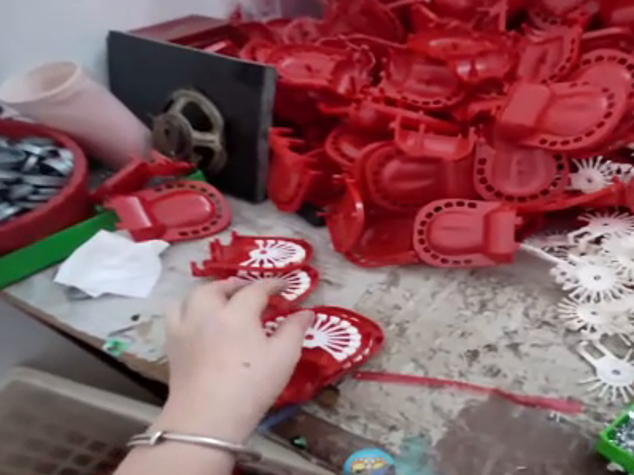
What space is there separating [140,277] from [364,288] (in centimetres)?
20.2

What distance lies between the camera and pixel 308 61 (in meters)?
0.543

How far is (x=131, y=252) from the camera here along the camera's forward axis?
1.688 feet

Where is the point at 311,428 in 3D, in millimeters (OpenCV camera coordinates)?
(-3, 172, 343)

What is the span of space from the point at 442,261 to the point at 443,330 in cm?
8.2

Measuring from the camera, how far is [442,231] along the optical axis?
1.397 feet

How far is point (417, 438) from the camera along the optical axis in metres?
0.317

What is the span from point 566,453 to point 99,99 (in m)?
0.565

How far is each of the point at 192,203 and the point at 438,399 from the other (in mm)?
363

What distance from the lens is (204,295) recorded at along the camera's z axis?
0.360 metres

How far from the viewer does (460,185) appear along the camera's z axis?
441mm

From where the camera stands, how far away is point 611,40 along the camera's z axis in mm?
412

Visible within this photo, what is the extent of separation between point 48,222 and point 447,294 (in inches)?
13.86

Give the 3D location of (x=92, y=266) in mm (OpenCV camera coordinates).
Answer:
(-186, 36, 502)

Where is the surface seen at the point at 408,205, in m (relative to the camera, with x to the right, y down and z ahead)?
(0.086, -0.039, 0.472)

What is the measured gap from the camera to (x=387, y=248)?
471 millimetres

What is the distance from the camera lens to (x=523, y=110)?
0.400 m
